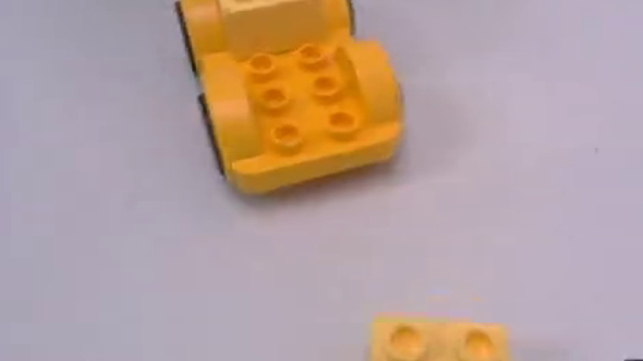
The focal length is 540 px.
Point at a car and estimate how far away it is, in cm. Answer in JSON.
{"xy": [314, 116], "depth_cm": 16.5}
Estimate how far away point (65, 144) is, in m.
0.182
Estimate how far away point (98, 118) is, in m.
0.189
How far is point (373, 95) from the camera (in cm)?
16.0
